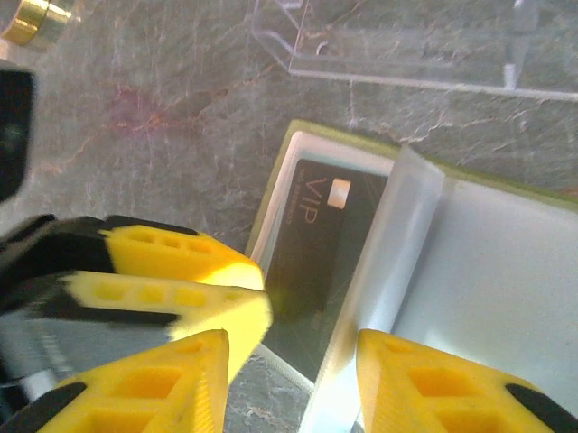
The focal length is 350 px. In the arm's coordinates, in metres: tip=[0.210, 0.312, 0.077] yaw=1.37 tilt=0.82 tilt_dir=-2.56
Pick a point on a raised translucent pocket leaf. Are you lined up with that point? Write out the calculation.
Raised translucent pocket leaf: pixel (397, 253)
Going straight down, the gripper lands at: (336, 330)
Error right in the image: about 0.013 m
Error up in the image: about 0.024 m
Image right, in the arm's axes = (cos(yaw), sin(yaw)) = (cos(1.37), sin(1.37)) = (0.199, 0.980)
Image up, in the arm's axes = (-sin(yaw), cos(yaw)) = (-0.980, 0.199)
Move = error right * image right + error up * image up = 0.013 * (0.199, 0.980) + 0.024 * (-0.980, 0.199) = (-0.021, 0.018) m
Target = tip + move = (0.210, 0.312) + (-0.021, 0.018) = (0.189, 0.330) m
Length of the move = sqrt((-0.021)^2 + 0.018^2) = 0.028 m
Lined up (within 0.02 m)? 0.028 >= 0.02, so no
